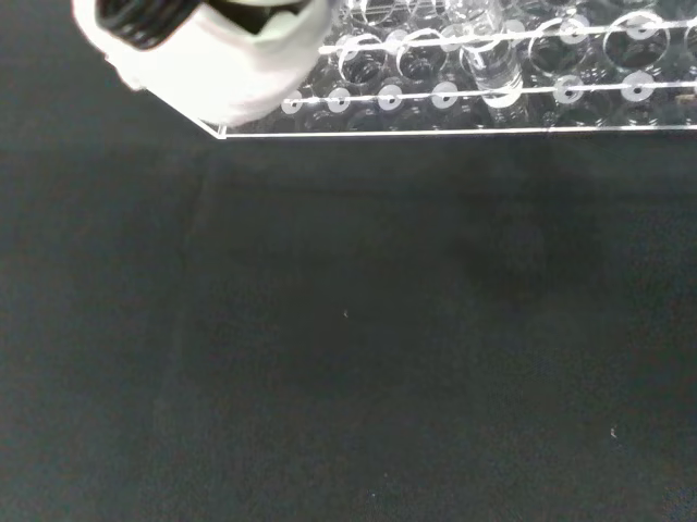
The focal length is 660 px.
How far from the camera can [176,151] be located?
32.3 cm

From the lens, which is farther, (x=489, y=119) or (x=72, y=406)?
(x=72, y=406)

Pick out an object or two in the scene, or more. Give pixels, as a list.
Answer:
- test tube [491, 54]

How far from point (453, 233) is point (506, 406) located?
0.223 ft

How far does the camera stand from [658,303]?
0.225m

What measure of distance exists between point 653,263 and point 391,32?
0.129 meters

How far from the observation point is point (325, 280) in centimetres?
27.5

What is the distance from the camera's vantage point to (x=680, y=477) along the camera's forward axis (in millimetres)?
210

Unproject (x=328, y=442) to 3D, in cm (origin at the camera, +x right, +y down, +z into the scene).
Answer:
(-0.9, 7.0, 25.8)

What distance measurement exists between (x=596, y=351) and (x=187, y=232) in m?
0.184

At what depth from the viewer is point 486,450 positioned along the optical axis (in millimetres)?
235

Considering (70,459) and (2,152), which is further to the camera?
(2,152)

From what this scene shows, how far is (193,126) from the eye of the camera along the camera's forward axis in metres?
0.322

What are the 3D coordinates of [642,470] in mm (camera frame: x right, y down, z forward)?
(93, 67, 215)

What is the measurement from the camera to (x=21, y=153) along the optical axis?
14.37 inches

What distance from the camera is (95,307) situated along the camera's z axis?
31.9 cm

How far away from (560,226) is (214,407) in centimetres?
15.8

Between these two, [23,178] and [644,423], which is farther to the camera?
[23,178]
